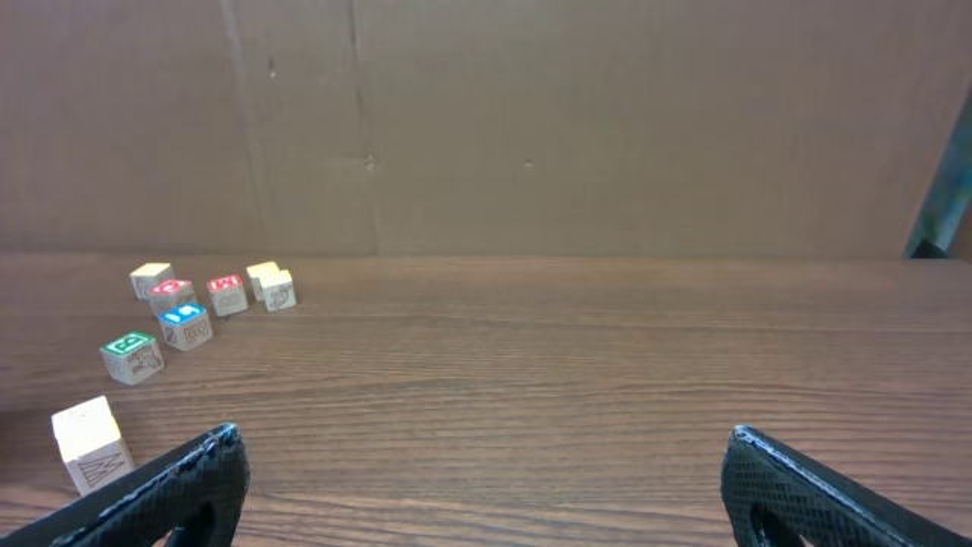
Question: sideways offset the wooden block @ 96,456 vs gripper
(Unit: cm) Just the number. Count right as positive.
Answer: -24.1

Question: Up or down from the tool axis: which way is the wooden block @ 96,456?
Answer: down

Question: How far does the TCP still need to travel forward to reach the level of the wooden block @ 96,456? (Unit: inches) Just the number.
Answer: 6.1

